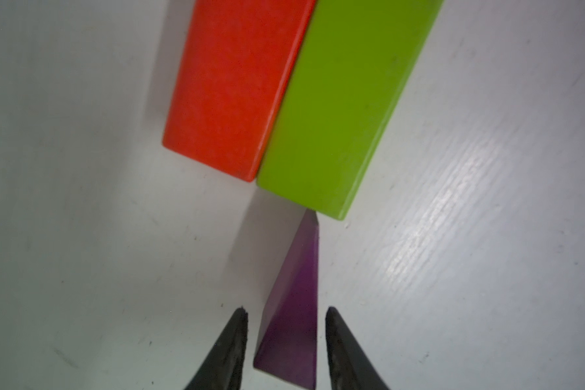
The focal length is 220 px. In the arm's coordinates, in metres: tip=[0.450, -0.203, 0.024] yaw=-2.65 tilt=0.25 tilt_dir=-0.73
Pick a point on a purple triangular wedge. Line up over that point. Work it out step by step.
Purple triangular wedge: at (287, 347)
Spot straight below the gripper: (287, 318)
Offset right in the picture ≈ 0.002 m
Offset up in the picture ≈ -0.003 m
Picture right, in the arm's axes = (cos(yaw), sin(yaw)) = (cos(-2.65), sin(-2.65)) = (-0.882, -0.472)
Picture up, in the arm's axes = (-sin(yaw), cos(yaw)) = (0.472, -0.882)
Move = offset right × picture right + offset up × picture up = 0.002 × (-0.882, -0.472) + (-0.003) × (0.472, -0.882) = (-0.003, 0.002) m
New position = tip + move = (0.450, -0.203) + (-0.003, 0.002) = (0.447, -0.201) m
Distance to move = √((-0.003)² + 0.002²) = 0.004 m
Already lined up (within 0.02 m)? 0.004 < 0.02, so yes
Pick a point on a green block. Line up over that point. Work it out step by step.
Green block: at (364, 38)
Spot straight below the gripper: (287, 318)
Offset right in the picture ≈ 0.022 m
Offset up in the picture ≈ 0.094 m
Picture right, in the arm's axes = (cos(yaw), sin(yaw)) = (cos(-2.65), sin(-2.65)) = (-0.882, -0.472)
Picture up, in the arm's axes = (-sin(yaw), cos(yaw)) = (0.472, -0.882)
Move = offset right × picture right + offset up × picture up = 0.022 × (-0.882, -0.472) + 0.094 × (0.472, -0.882) = (0.025, -0.093) m
New position = tip + move = (0.450, -0.203) + (0.025, -0.093) = (0.475, -0.296) m
Distance to move = √(0.025² + (-0.093)²) = 0.096 m
Already lined up (within 0.02 m)? 0.096 ≥ 0.02, so no
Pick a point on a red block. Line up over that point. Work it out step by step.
Red block: at (245, 36)
Spot straight below the gripper: (287, 318)
Offset right in the picture ≈ -0.008 m
Offset up in the picture ≈ 0.095 m
Picture right, in the arm's axes = (cos(yaw), sin(yaw)) = (cos(-2.65), sin(-2.65)) = (-0.882, -0.472)
Picture up, in the arm's axes = (-sin(yaw), cos(yaw)) = (0.472, -0.882)
Move = offset right × picture right + offset up × picture up = -0.008 × (-0.882, -0.472) + 0.095 × (0.472, -0.882) = (0.052, -0.080) m
New position = tip + move = (0.450, -0.203) + (0.052, -0.080) = (0.502, -0.283) m
Distance to move = √(0.052² + (-0.080)²) = 0.095 m
Already lined up (within 0.02 m)? 0.095 ≥ 0.02, so no
